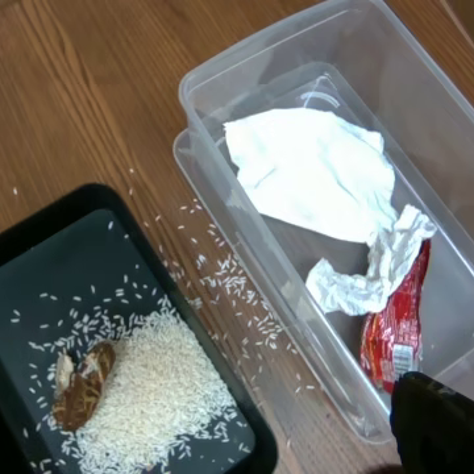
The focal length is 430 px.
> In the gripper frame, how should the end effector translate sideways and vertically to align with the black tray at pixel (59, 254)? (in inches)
Aligning the claw with the black tray at pixel (59, 254) in the gripper's frame takes 4.7 inches left and 4.3 inches down.
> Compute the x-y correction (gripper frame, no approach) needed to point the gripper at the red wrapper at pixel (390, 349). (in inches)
It's 6.6 inches right and 6.6 inches down in the gripper's frame.
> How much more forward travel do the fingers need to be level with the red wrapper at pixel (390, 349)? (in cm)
Roughly 21.0 centimetres ahead of the tips.
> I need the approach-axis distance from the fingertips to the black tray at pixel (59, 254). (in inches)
Approx. 10.6 inches.
